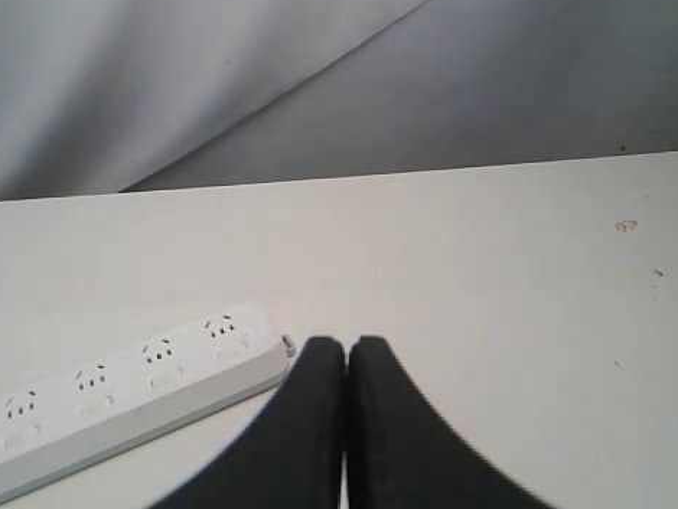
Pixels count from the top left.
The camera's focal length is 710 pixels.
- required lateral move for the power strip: Left.
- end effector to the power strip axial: 26 cm.
